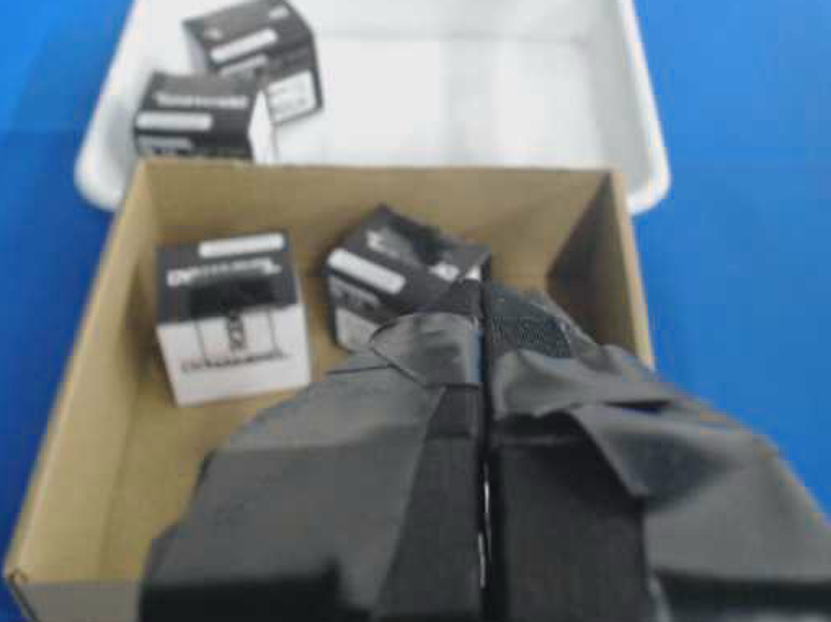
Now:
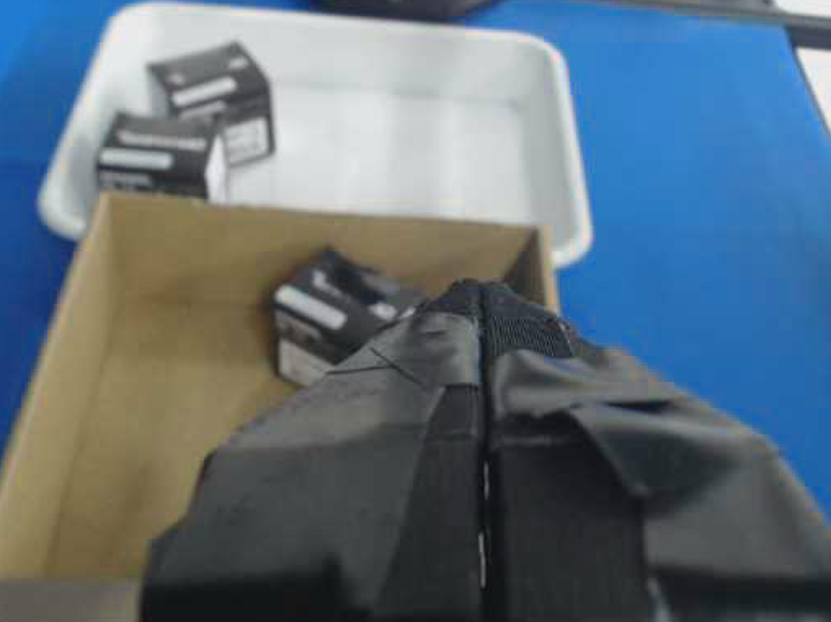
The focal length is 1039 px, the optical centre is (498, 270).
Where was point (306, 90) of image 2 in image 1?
[353, 39]
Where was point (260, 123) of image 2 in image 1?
[305, 76]
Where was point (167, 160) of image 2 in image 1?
[207, 121]
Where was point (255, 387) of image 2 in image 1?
[314, 358]
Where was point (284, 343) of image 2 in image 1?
[341, 311]
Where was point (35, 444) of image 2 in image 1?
[75, 434]
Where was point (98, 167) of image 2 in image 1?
[136, 132]
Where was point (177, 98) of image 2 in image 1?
[215, 55]
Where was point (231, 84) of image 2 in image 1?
[271, 35]
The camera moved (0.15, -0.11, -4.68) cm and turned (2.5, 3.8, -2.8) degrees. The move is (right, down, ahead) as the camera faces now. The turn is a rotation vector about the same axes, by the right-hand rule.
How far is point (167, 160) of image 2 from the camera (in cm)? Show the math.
Match in image 1: (207, 121)
Lens distortion: small
With the camera's turn undone = (207, 121) rotated by (-2.5, -3.8, 2.8) degrees = (140, 148)
Disparity in x = 140 − 167 = -27 px
Pixels from centre = 140 − 498 = -358 px
Depth = (focal length × move right − pixels from centre × move ahead) ÷ disparity = (1039 × 0.15 − (-358) × (-4.68)) ÷ (-27) = (155.85 − 1675.44) ÷ (-27) = -1519.59 ÷ (-27) = 56.3 cm
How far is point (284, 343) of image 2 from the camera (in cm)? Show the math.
Match in image 1: (341, 311)
Lens distortion: small
With the camera's turn undone = (341, 311) rotated by (-2.5, -3.8, 2.8) degrees = (266, 348)
Disparity in x = 266 − 284 = -18 px
Pixels from centre = 266 − 498 = -232 px
Depth = (focal length × move right − pixels from centre × move ahead) ÷ disparity = (1039 × 0.15 − (-232) × (-4.68)) ÷ (-18) = (155.85 − 1085.76) ÷ (-18) = -929.91 ÷ (-18) = 51.7 cm
